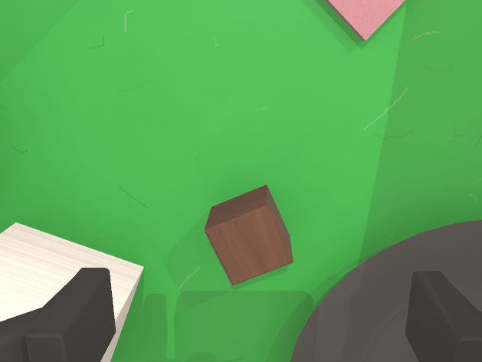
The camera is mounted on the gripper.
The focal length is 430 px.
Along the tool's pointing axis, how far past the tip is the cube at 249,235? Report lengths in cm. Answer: Close to 5.5 centimetres.
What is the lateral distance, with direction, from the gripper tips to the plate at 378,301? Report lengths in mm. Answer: Something like 53 millimetres right.
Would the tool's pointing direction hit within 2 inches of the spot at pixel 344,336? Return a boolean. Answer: false
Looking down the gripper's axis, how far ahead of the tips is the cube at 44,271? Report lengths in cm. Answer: Looks like 5.4 centimetres.
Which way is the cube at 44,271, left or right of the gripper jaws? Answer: From what I can see, left.
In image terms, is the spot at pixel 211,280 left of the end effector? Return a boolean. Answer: true
